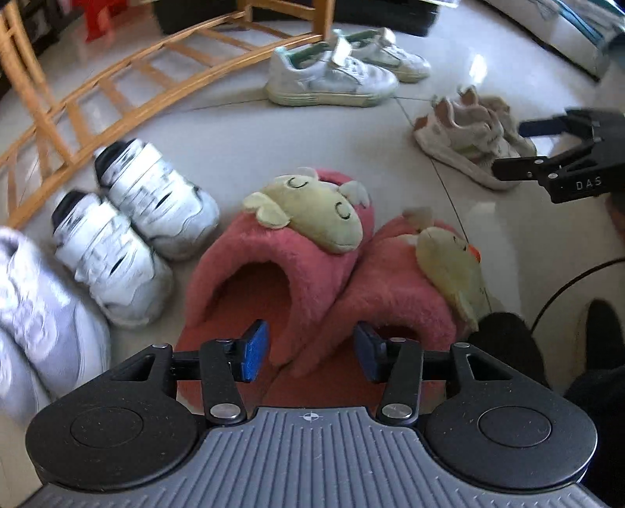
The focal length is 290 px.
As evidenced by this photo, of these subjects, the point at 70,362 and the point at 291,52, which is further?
the point at 291,52

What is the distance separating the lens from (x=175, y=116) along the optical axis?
1.108ft

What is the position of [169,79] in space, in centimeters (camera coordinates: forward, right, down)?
(32.1, -19.5, -24.8)

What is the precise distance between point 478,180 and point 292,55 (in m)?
0.291

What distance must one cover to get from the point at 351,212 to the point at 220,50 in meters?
0.452

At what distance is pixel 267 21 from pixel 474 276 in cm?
65.7

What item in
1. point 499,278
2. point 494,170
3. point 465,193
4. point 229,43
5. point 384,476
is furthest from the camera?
point 229,43

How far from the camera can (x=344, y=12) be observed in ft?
1.568

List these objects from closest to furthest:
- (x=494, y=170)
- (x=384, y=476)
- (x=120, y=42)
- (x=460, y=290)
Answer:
(x=384, y=476) → (x=460, y=290) → (x=494, y=170) → (x=120, y=42)

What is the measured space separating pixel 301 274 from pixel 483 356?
0.107 m

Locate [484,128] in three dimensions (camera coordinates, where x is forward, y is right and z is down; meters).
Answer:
(0.266, 0.200, -0.146)

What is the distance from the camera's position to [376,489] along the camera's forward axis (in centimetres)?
3.8

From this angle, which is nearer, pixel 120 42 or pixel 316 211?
pixel 316 211

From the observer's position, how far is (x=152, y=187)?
230mm

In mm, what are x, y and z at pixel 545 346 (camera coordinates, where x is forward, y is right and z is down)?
(232, 259, 99)

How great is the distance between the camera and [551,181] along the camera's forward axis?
14.1 cm

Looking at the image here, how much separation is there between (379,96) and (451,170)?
138 mm

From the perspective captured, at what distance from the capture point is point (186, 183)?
252 mm

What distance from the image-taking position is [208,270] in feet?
0.592

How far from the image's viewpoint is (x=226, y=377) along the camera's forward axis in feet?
0.232

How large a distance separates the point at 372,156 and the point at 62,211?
32.4 cm

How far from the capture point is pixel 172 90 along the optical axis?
29.7cm

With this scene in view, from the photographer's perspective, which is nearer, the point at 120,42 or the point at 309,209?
the point at 309,209
